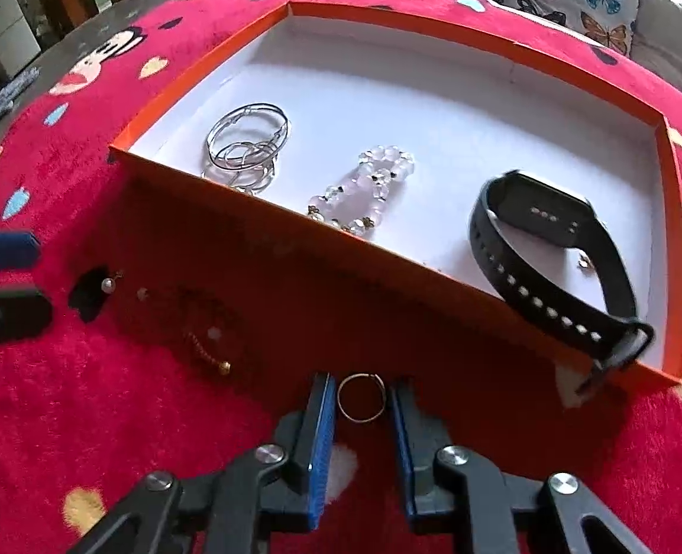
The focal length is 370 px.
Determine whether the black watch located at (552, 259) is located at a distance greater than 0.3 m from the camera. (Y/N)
N

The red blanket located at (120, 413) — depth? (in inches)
5.0 in

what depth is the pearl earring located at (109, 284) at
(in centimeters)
15.6 cm

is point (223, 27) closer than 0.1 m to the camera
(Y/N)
N

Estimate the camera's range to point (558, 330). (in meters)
0.092 m

